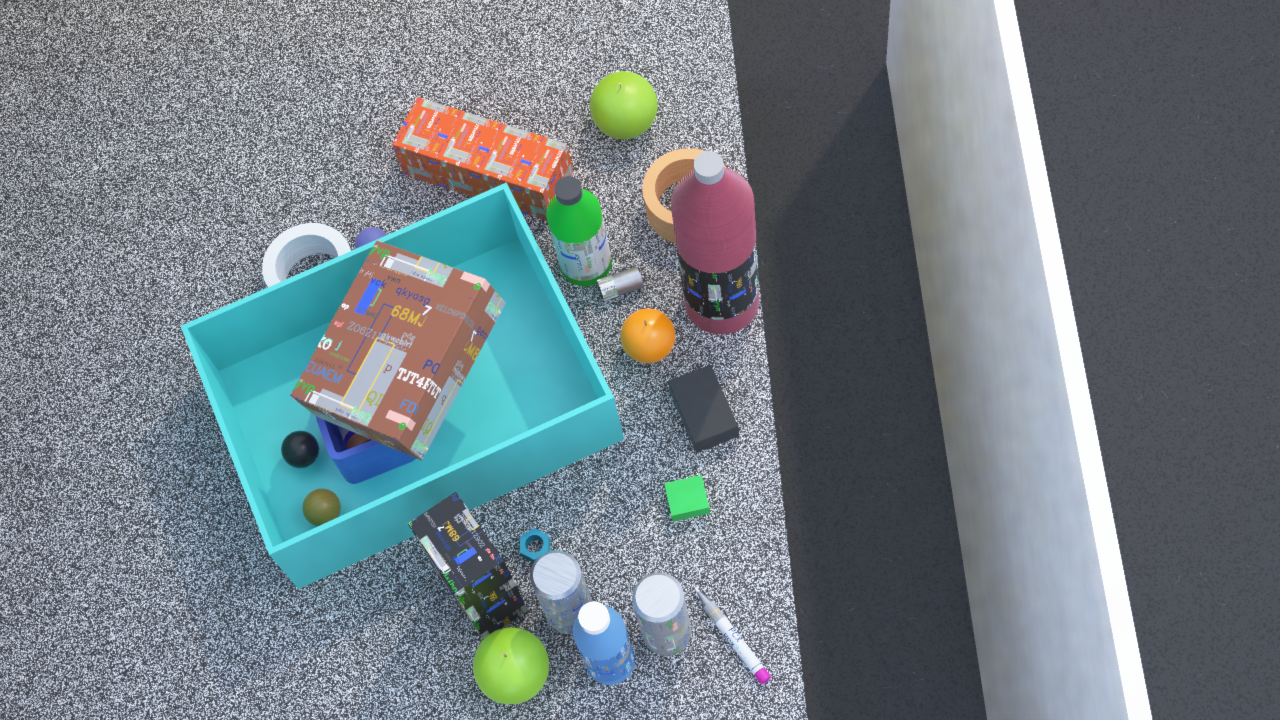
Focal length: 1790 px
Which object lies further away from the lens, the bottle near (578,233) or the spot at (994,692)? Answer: the spot at (994,692)
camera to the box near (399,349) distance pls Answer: 1.92 metres
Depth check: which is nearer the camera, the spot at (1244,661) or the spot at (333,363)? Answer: the spot at (333,363)
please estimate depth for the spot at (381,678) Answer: 1.95 metres
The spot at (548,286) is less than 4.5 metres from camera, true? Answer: yep
